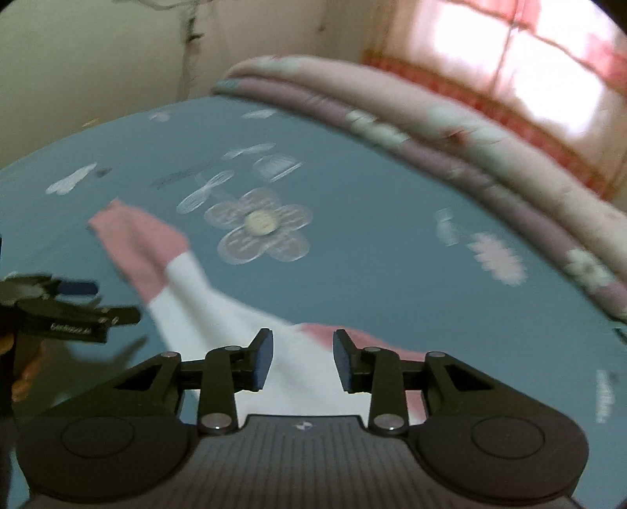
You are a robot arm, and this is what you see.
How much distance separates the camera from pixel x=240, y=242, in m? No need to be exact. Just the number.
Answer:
0.41
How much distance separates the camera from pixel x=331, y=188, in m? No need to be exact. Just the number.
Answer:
0.56
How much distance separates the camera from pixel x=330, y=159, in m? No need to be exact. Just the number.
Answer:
0.65
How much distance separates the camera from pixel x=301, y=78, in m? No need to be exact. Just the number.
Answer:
0.81
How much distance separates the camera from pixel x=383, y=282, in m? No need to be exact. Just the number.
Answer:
0.41
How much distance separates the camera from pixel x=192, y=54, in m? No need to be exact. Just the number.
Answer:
1.16
